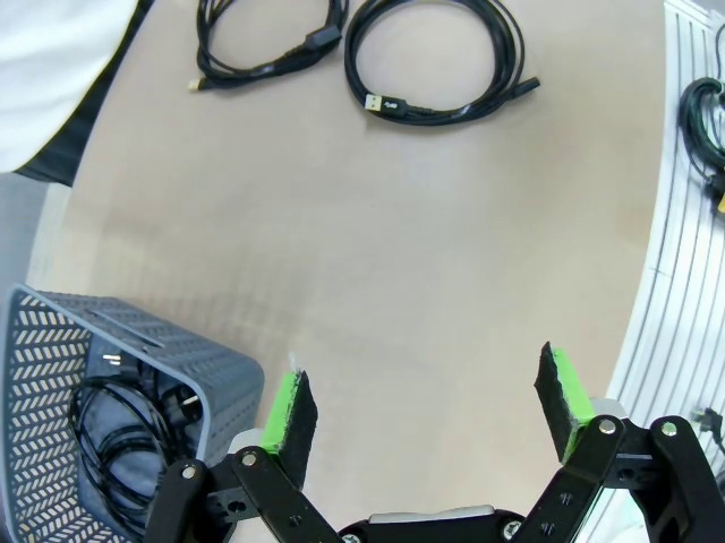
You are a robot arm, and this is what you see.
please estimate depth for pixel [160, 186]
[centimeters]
It's 37 cm away.
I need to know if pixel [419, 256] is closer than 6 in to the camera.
nope
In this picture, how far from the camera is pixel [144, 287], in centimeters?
Pixel [144, 287] sits about 37 cm away.
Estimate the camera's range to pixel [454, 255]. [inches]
Estimated at 13 in.
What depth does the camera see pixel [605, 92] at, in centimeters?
I'd say 32 cm.
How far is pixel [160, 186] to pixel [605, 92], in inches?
My estimate is 18 in.
